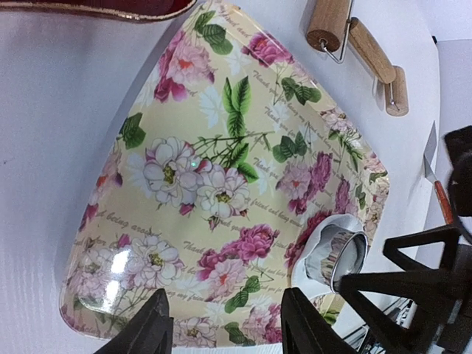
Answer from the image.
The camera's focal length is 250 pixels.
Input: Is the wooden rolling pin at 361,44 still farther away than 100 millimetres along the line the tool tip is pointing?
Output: yes
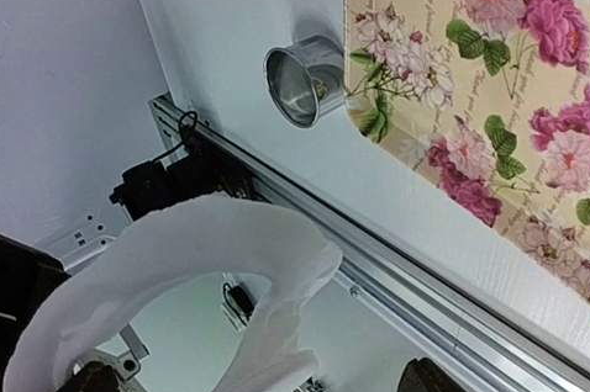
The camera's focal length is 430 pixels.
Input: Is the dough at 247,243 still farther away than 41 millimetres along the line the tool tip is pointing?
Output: no
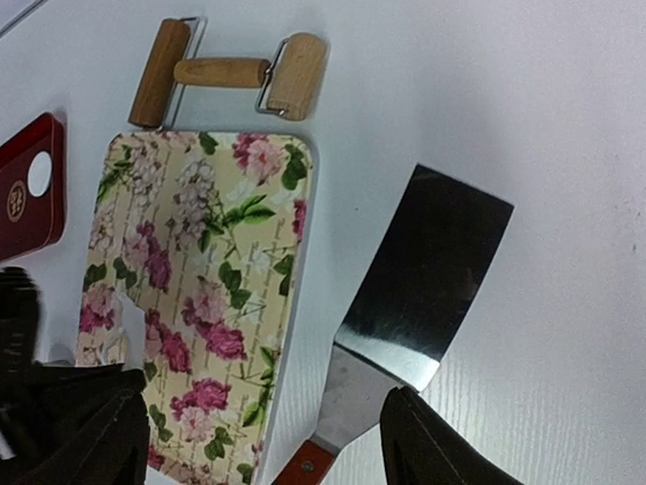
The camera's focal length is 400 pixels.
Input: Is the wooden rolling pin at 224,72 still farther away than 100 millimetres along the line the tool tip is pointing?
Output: yes
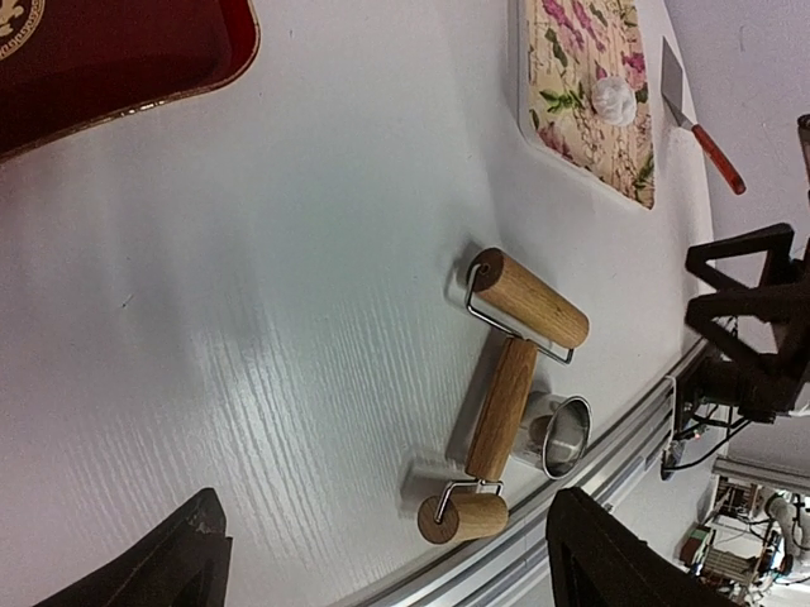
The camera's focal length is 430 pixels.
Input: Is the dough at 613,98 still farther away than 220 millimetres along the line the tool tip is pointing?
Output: yes
